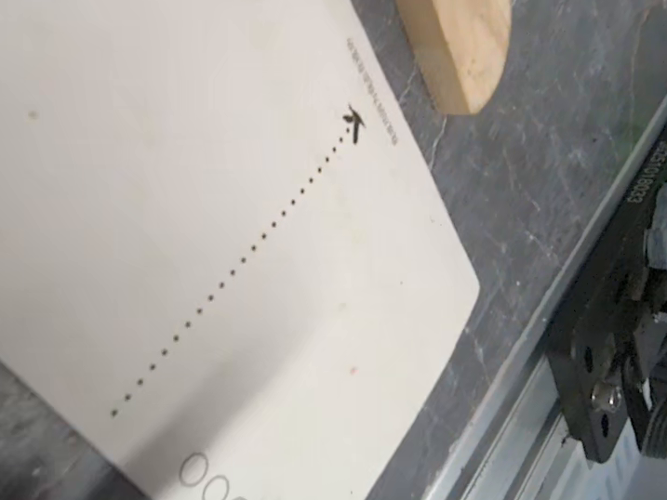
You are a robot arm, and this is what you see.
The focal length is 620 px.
If you stretched a string from the point at (246,267) straight to the point at (235,456), how long would it be (centimetres)?
=> 3.6 cm
Say the depth of the point at (295,429). I need it in centimetres.
=> 13.9 cm
Depth estimate for the point at (235,456), please. I need it in centimetres.
=> 12.7 cm
